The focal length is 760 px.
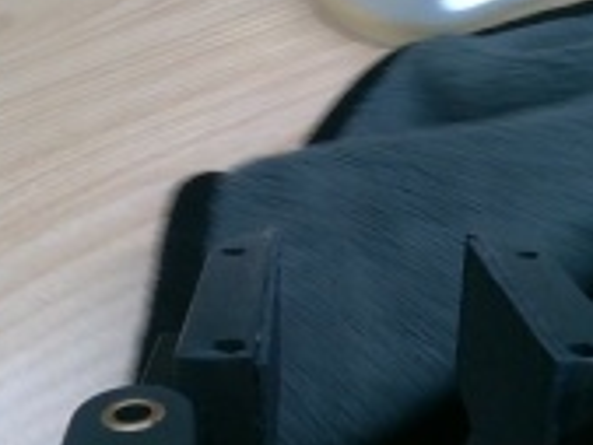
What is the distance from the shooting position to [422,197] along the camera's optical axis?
16.6cm

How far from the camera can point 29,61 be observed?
236mm

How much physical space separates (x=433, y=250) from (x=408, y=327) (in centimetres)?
2.2

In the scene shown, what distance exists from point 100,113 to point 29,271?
58mm

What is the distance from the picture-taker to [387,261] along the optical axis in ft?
0.522

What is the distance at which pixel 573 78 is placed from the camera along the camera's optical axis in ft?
0.652

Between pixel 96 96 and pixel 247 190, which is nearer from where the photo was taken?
pixel 247 190

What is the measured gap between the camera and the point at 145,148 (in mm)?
213

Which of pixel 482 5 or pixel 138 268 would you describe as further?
pixel 482 5

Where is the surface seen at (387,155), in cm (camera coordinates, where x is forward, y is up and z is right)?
(17.3, 1.5, 2.1)

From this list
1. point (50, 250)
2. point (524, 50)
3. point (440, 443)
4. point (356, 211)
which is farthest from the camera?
point (524, 50)

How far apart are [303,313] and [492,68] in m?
0.096

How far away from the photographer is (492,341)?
90 millimetres

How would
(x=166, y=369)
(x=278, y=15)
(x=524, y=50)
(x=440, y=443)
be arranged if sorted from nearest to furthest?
(x=166, y=369)
(x=440, y=443)
(x=524, y=50)
(x=278, y=15)

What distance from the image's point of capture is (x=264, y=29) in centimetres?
25.0

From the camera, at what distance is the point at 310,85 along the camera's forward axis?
232 mm

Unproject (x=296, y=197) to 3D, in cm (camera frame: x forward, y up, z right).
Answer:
(17.1, 0.5, 0.0)

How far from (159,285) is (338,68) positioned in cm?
10.4

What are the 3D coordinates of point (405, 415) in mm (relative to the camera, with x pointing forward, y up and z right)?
(128, -33, 18)

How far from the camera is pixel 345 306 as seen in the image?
150 mm

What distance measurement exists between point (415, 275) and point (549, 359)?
0.081 m

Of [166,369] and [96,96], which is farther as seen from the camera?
[96,96]

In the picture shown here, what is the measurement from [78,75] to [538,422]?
0.191 metres
